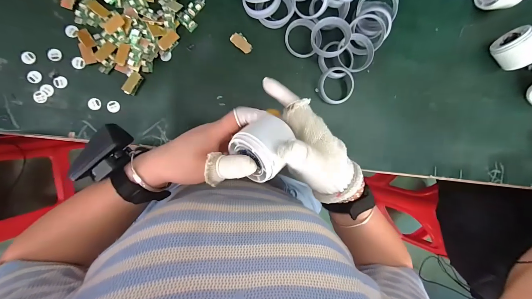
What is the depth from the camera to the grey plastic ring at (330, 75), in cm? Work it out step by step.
Edge pixels: (336, 66), (336, 104)
Actual size parallel to the image plane ≈ 6.2 cm
Apparent size = 104 - 66 = 38 px
Focal length ≈ 230 px
Depth = focal length * actual size / apparent size = 230 * 6.2 / 38 = 37.5 cm
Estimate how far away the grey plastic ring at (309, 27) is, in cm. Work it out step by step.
Edge pixels: (300, 18), (300, 58)
Actual size parallel to the image plane ≈ 6.5 cm
Apparent size = 58 - 18 = 40 px
Depth = focal length * actual size / apparent size = 230 * 6.5 / 40 = 37.4 cm
